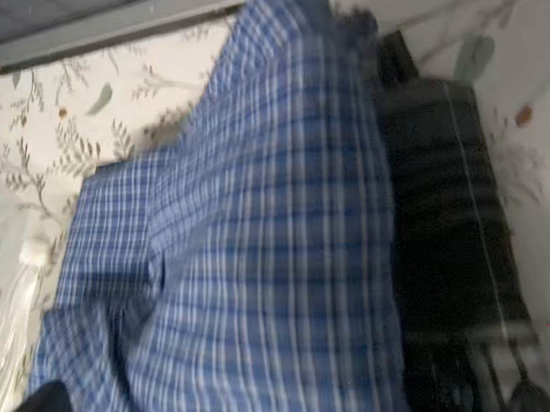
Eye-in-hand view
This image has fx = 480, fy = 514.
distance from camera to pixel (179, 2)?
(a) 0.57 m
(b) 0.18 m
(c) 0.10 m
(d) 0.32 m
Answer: d
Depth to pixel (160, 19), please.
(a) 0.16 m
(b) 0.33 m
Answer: b
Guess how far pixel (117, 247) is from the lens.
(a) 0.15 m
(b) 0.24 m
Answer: b
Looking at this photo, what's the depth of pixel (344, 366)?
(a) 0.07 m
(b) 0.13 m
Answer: b
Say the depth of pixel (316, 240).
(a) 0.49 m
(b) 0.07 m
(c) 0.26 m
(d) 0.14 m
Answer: d
